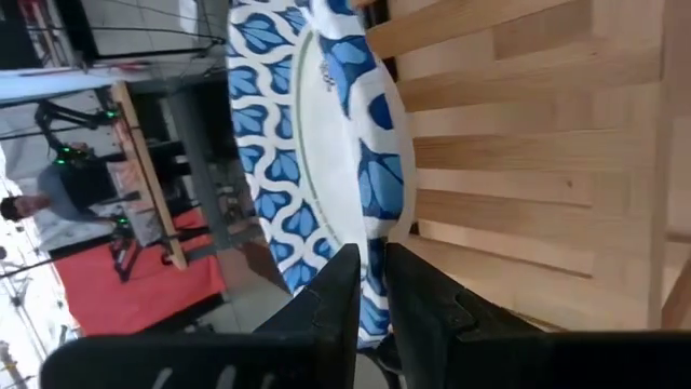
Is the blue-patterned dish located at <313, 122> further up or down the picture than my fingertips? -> up
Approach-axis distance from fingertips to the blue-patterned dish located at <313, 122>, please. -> around 0.119 meters
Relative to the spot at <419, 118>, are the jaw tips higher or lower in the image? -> lower
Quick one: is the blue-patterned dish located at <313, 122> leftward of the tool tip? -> yes
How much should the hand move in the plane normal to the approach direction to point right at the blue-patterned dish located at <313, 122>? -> 0.032 meters to the left and 0.026 meters up
